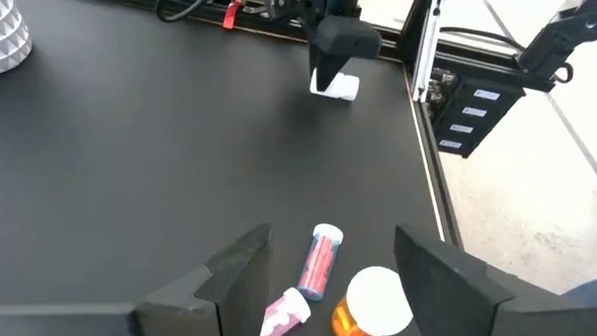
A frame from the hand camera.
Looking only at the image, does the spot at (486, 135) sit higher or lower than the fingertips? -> Higher.
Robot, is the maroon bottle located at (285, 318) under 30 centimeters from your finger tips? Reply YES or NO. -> YES.
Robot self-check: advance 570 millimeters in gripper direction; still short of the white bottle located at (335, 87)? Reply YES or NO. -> NO.
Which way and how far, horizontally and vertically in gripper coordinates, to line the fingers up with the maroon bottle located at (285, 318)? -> 2.6 centimeters left / 12.3 centimeters down.
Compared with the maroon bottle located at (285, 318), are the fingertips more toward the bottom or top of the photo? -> Top.
